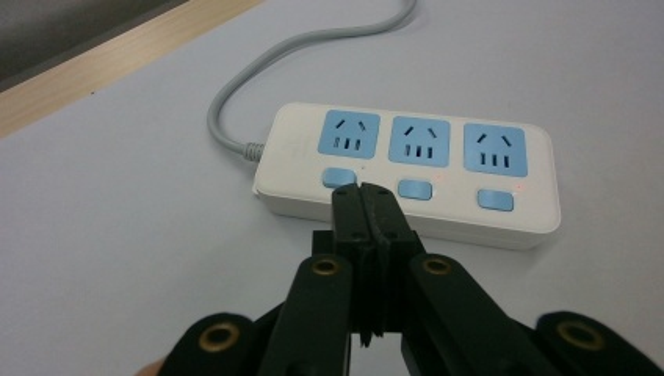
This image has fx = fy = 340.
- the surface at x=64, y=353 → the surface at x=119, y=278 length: 0.045 metres
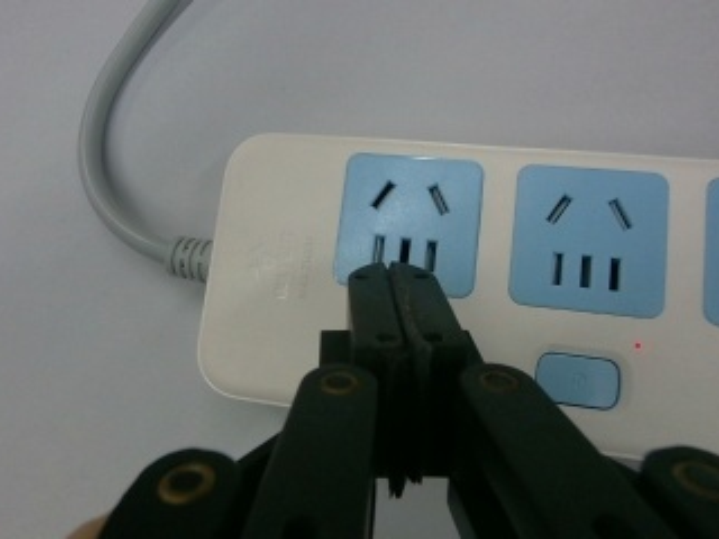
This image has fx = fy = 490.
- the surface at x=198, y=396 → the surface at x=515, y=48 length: 0.151 metres
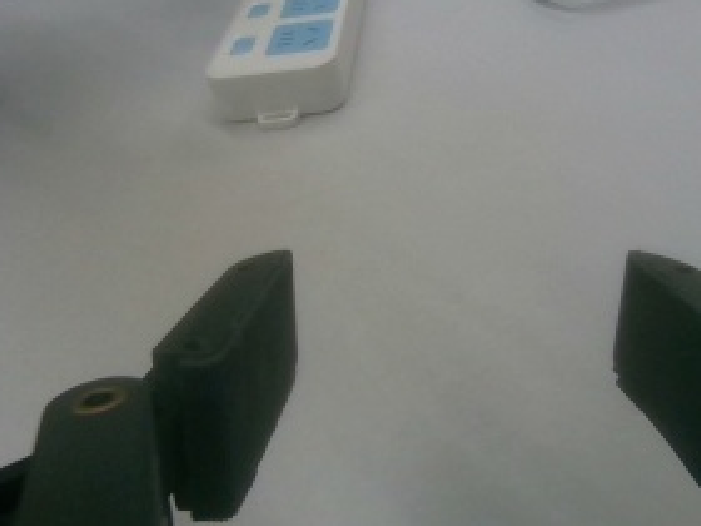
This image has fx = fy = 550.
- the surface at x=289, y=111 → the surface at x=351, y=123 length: 0.035 metres
